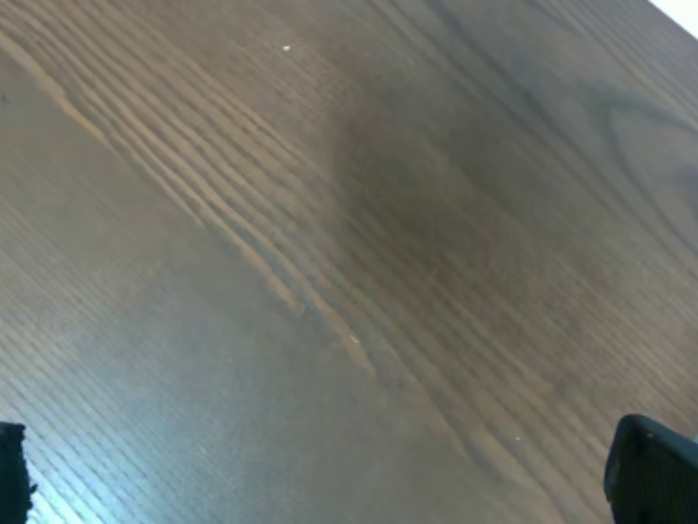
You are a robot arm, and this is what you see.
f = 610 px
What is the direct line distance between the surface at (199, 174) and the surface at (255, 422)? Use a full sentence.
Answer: The vector from the surface at (199, 174) to the surface at (255, 422) has a length of 15.5 cm.
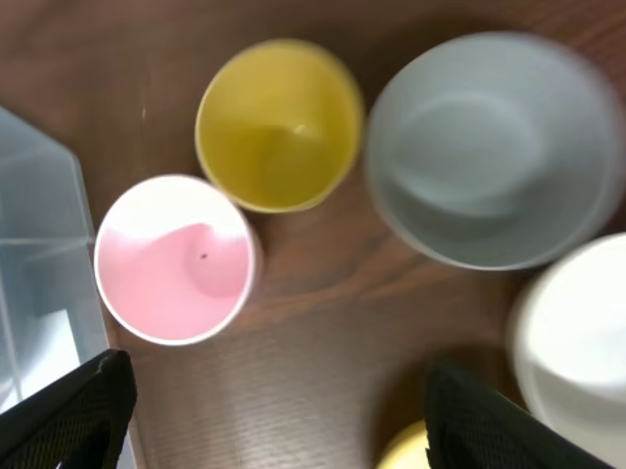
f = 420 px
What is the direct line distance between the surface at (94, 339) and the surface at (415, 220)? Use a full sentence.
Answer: The vector from the surface at (94, 339) to the surface at (415, 220) has a length of 21.8 cm.
